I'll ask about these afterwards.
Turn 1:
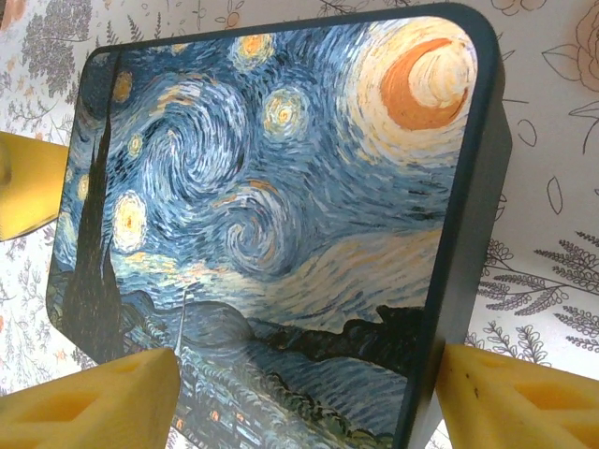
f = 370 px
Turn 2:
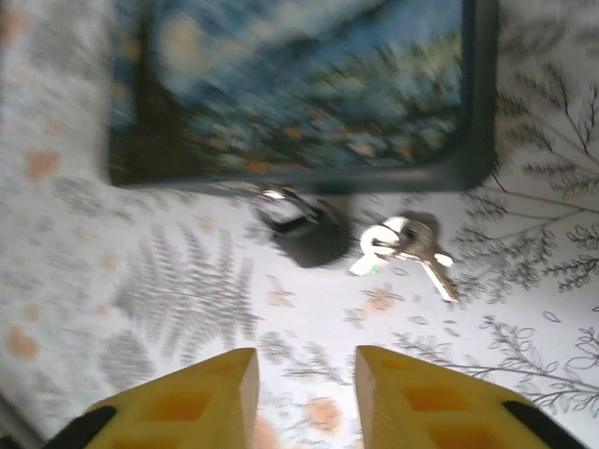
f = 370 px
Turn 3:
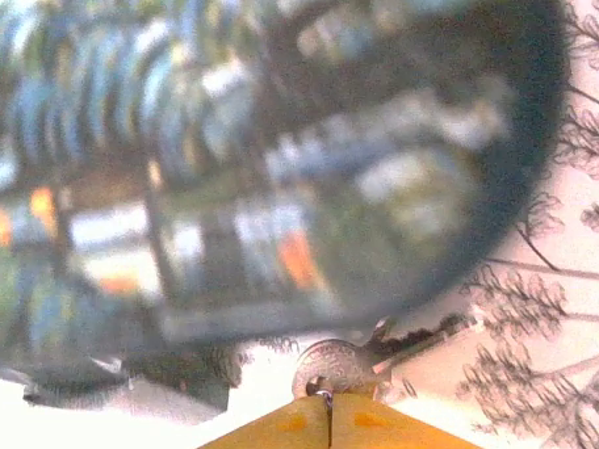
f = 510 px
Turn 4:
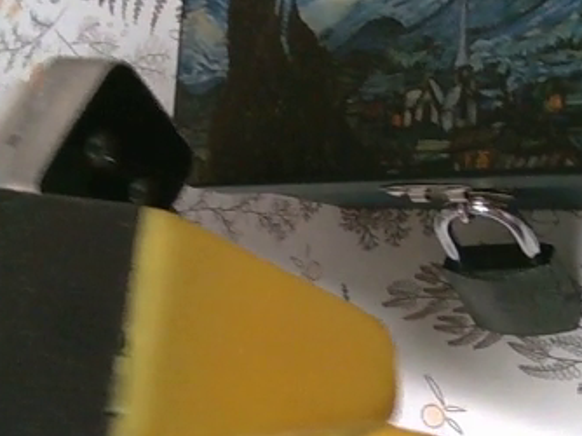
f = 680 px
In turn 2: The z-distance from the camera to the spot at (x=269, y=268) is twenty-one centimetres.
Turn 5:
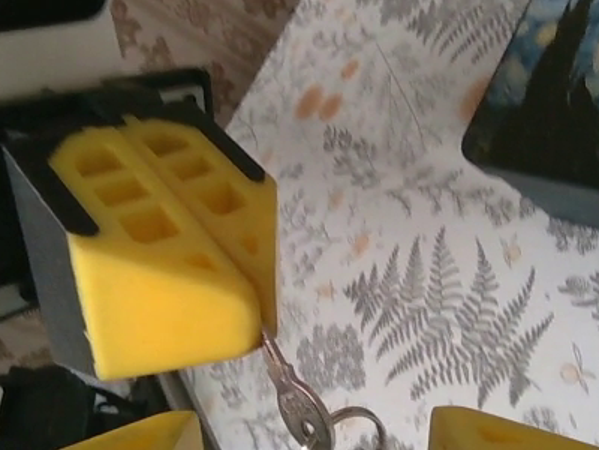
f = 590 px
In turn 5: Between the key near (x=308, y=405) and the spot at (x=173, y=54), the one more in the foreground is the key near (x=308, y=405).
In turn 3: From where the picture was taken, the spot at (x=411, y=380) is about ten centimetres away.
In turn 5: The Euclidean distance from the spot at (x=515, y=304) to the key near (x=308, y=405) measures twenty-two centimetres.
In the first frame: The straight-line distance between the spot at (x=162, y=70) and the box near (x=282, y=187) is seven centimetres.
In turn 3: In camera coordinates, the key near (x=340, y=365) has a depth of eleven centimetres.
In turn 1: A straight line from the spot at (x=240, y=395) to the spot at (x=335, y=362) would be three centimetres long.
